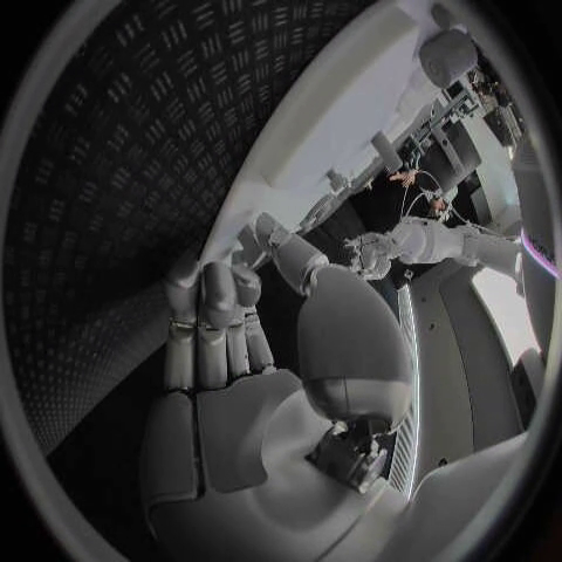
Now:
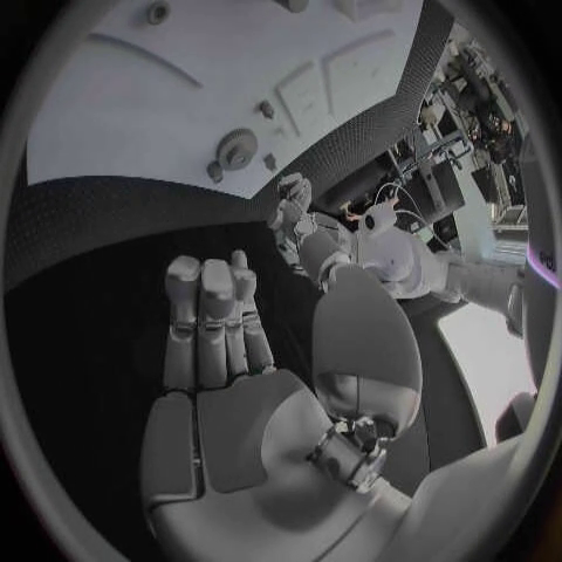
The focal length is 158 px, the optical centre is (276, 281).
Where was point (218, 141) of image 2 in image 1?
[310, 209]
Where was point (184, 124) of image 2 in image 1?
[298, 212]
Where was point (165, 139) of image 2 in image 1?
[285, 224]
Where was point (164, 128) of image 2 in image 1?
[288, 219]
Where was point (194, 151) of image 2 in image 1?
[296, 221]
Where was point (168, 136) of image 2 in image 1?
[287, 222]
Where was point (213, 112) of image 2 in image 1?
[315, 198]
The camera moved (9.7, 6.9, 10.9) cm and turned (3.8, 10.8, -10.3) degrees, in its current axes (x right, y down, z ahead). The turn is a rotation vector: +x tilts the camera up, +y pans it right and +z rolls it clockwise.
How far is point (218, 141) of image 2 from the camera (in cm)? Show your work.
Match in image 1: (310, 209)
Lens distortion: too large to triangulate
Depth ≈ 16.4 cm
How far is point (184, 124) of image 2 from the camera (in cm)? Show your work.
Match in image 1: (298, 212)
Lens distortion: too large to triangulate
Depth ≈ 11.6 cm
